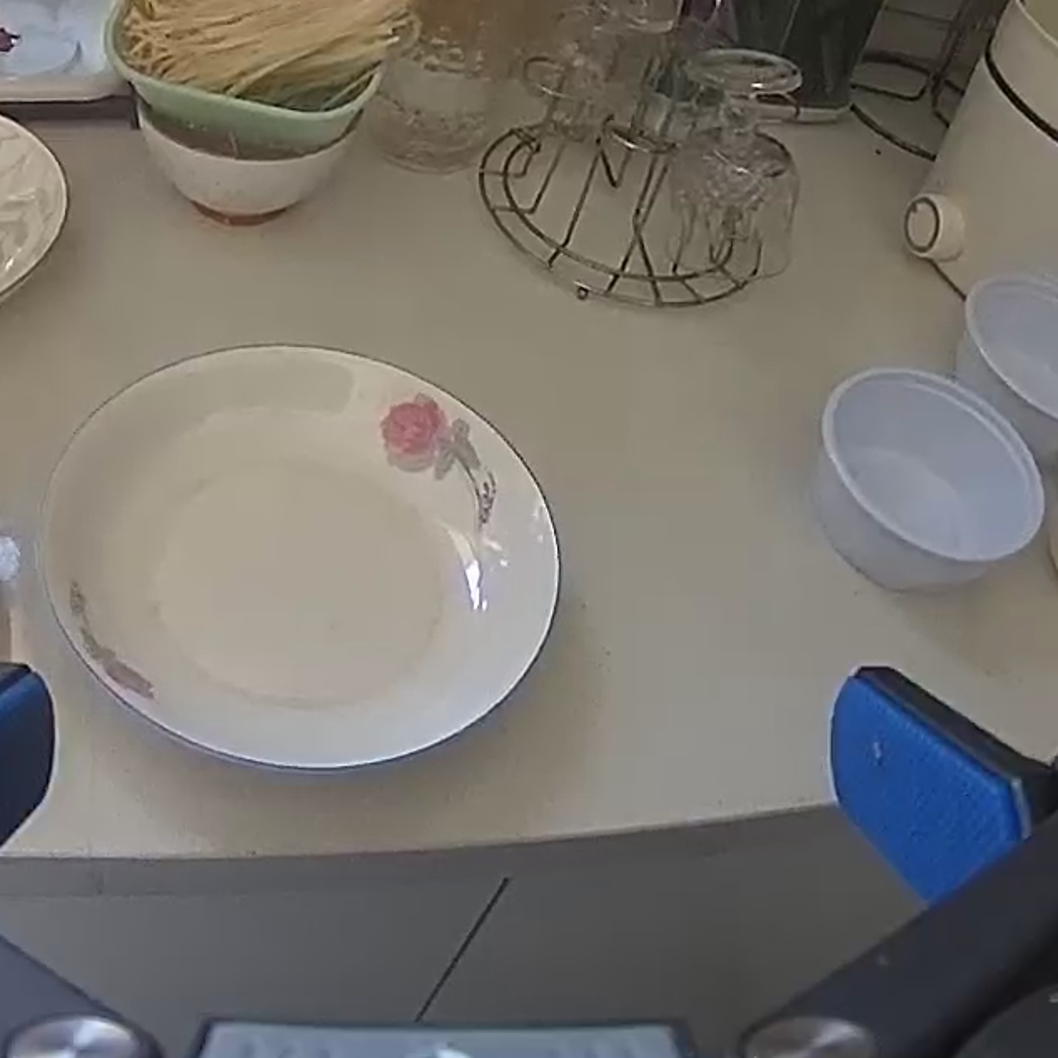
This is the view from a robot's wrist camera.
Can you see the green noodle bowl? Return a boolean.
true
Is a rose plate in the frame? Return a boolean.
true
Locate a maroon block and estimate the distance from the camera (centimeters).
maroon block not visible
